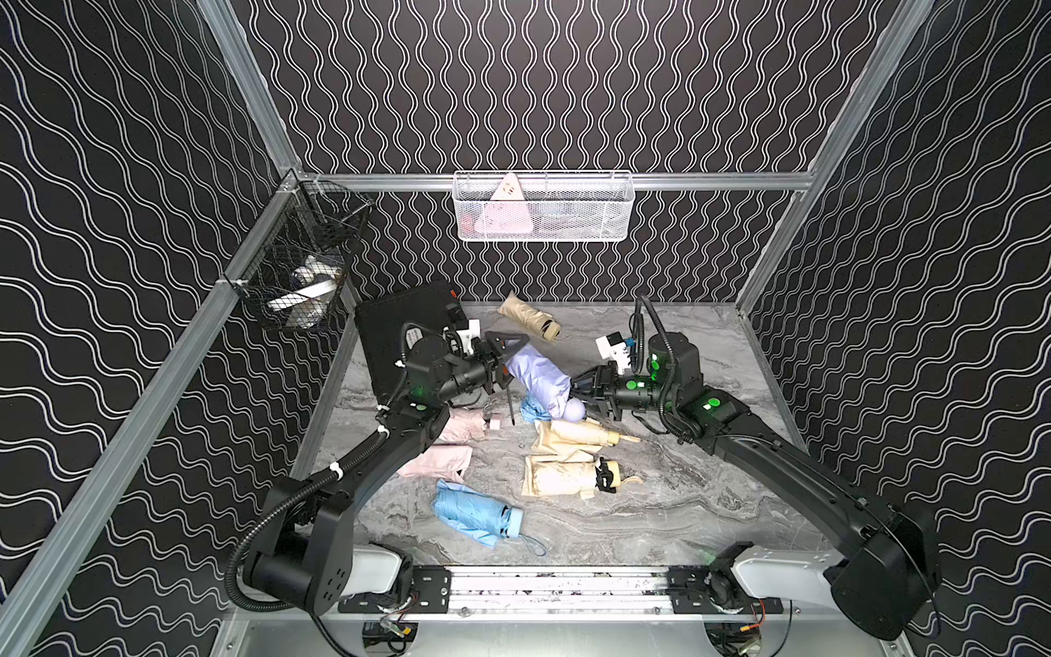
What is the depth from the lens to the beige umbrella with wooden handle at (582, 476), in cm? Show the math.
Edge pixels: (582, 454), (582, 499)
Real size ≈ 9.3 cm
Size in the image = 499 − 454 = 45 px
Focal length ≈ 410 px
Distance from the camera = focal length × real size / size in the image = 410 × 9.3 / 45 = 84.7 cm
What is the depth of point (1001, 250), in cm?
56.6
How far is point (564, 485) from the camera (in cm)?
85.4
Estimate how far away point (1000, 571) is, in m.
0.56
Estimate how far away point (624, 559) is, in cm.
79.6
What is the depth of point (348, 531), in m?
0.44
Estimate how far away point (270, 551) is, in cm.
43.0
